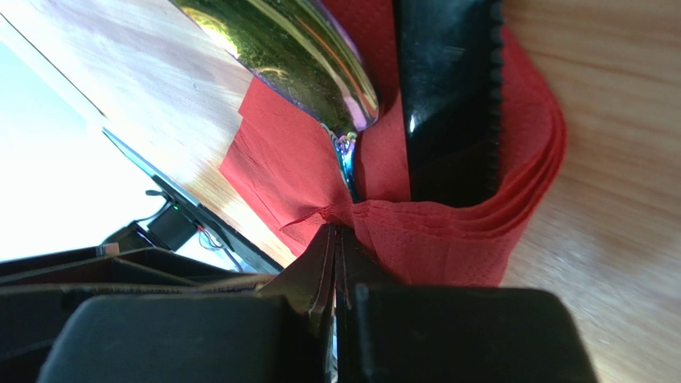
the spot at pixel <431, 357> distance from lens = 30 mm
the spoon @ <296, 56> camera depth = 79 mm
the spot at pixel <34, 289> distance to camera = 114 mm
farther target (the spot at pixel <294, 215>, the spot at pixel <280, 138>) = The spot at pixel <294, 215>
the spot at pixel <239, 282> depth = 151 mm
